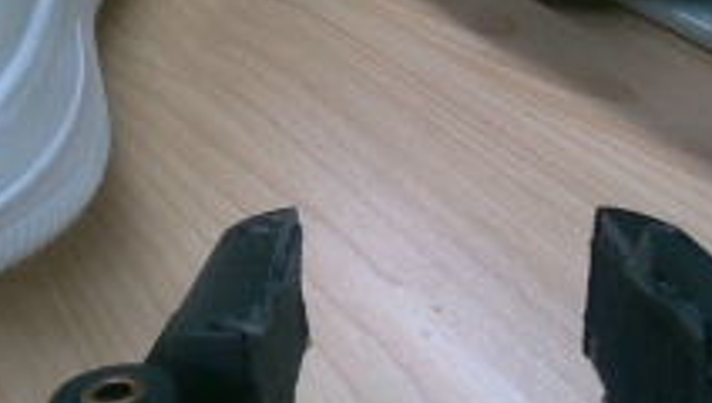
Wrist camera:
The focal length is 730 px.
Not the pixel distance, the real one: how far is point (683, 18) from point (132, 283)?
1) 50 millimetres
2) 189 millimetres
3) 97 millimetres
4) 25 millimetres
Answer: 2) 189 millimetres
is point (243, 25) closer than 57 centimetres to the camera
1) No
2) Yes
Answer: 2) Yes
